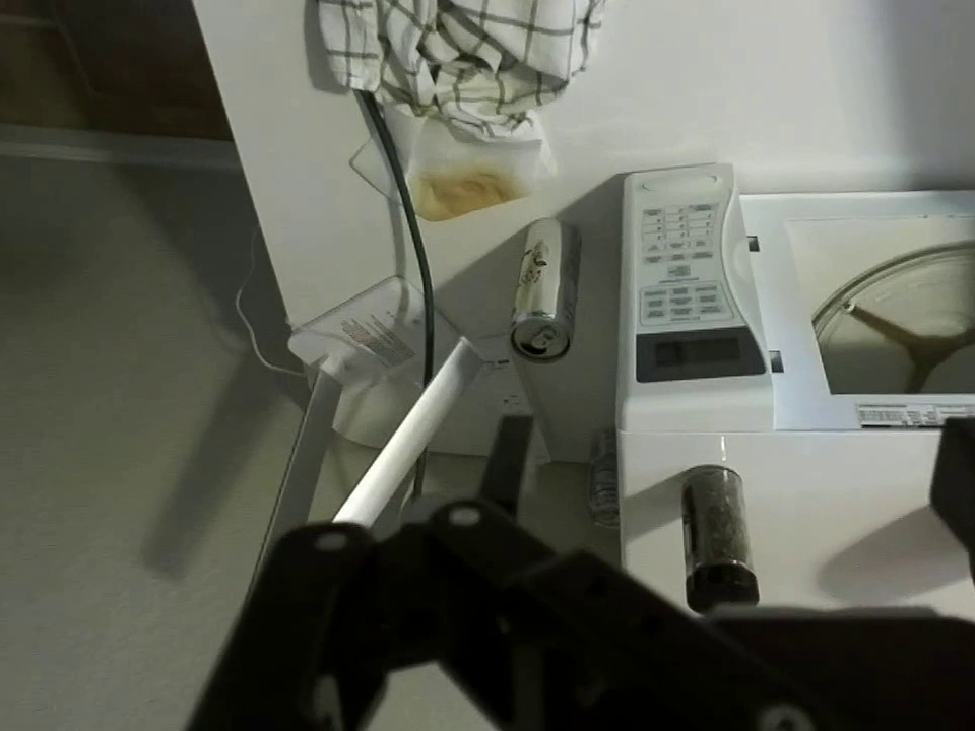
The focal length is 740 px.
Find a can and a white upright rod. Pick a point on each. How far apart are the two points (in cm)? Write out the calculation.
Can: pixel (547, 288), depth ≈ 65.9 cm
White upright rod: pixel (411, 437), depth ≈ 66.0 cm
Offset across the image ≈ 17.8 cm
Depth offset = 66.0 − 65.9 = 0.1 cm
Total distance = √(offset across the image² + depth offset²) = √(17.8² + 0.1²) = 17.8 cm
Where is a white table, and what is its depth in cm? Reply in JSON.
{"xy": [748, 91], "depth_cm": 63.9}
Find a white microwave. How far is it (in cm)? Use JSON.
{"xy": [692, 402], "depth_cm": 47.3}
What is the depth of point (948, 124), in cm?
64.9
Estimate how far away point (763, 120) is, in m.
0.655
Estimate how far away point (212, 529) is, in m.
0.908
